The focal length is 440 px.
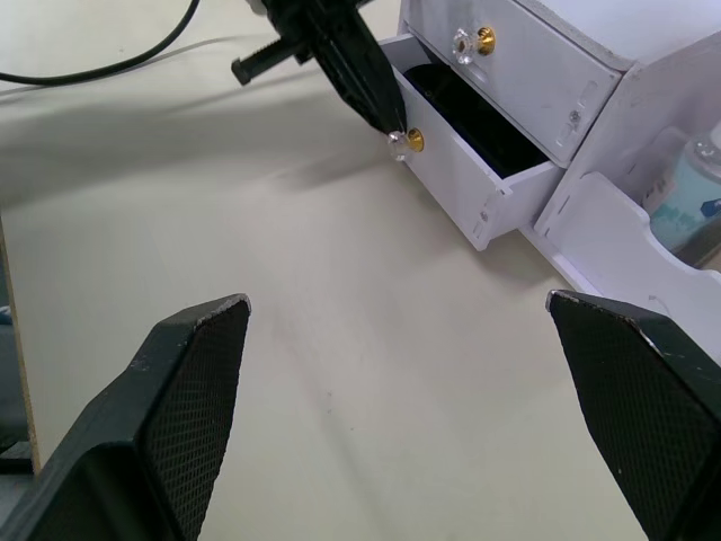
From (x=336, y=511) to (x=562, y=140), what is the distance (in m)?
0.20

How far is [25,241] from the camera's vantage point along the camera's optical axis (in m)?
0.25

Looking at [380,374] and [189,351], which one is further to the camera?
[380,374]

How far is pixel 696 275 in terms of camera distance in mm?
189

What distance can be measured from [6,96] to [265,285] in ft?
0.85

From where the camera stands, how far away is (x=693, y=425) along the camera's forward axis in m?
0.06

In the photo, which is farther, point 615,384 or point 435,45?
point 435,45

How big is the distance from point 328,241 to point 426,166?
77 mm

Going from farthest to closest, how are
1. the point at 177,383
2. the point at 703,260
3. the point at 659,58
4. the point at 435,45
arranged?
the point at 435,45, the point at 703,260, the point at 659,58, the point at 177,383

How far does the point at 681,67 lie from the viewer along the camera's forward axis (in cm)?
18.4

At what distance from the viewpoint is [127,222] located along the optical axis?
264mm

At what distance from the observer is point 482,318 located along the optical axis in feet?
0.80

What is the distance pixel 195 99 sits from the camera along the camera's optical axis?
32.9cm

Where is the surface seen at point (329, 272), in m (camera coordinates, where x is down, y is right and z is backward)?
(0.002, -0.020, -0.254)

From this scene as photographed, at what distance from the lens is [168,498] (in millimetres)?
62

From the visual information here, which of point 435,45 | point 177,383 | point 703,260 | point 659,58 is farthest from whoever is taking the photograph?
point 435,45

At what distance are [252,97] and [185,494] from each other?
32.0 cm

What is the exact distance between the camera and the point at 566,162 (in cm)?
21.6

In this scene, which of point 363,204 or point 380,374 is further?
point 363,204

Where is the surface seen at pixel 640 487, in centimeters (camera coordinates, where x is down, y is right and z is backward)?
(3.6, 4.5, -7.2)

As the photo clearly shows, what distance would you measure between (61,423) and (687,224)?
0.31m

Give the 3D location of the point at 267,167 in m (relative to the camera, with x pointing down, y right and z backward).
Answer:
(-0.068, -0.065, -0.296)

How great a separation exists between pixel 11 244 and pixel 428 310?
0.24 metres
